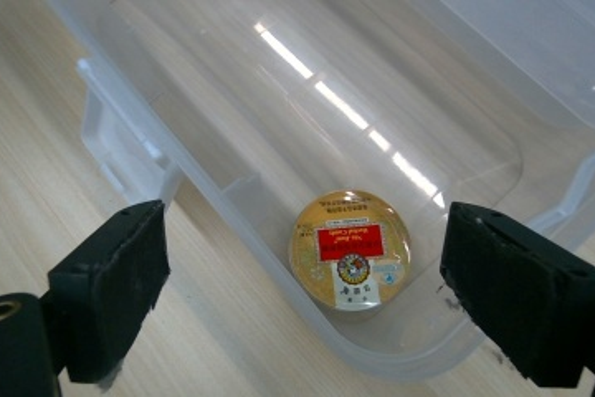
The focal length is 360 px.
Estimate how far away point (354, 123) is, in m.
0.252
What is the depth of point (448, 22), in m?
0.267
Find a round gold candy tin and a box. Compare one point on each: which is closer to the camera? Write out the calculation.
Round gold candy tin: at (349, 243), depth ≈ 20.3 cm
Box: at (288, 101), depth ≈ 25.7 cm
Comparison: 20.3 < 25.7
Closer to the camera: round gold candy tin
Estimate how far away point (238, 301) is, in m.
0.227
